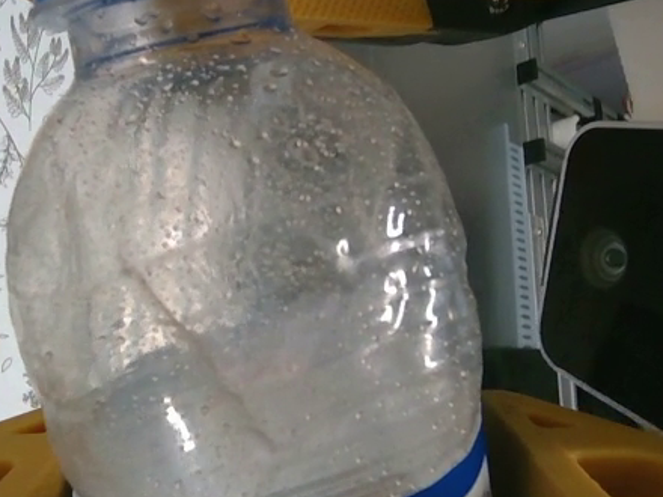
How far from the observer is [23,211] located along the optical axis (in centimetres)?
6.2

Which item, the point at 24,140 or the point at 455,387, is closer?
the point at 455,387

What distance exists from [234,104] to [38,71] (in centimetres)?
33.8

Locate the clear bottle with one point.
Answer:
(258,294)

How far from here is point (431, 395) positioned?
6.4 centimetres

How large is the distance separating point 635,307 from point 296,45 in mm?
65

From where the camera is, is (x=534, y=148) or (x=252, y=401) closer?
(x=252, y=401)

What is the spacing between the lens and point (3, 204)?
1.039 ft

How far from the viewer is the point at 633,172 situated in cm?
9.4

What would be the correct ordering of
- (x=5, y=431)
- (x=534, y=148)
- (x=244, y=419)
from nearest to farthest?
(x=244, y=419) < (x=5, y=431) < (x=534, y=148)

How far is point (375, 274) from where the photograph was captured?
64 millimetres

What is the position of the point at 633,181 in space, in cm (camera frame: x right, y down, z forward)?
(4.6, -1.0, 9.4)

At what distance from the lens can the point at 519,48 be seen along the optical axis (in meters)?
0.46

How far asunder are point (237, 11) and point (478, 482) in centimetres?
5.8

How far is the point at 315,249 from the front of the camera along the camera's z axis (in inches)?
2.36

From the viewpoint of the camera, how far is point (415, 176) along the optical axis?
6.8cm

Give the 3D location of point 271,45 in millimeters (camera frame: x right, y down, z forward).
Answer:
(-7, -22, 64)

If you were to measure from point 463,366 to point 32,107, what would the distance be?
342 millimetres
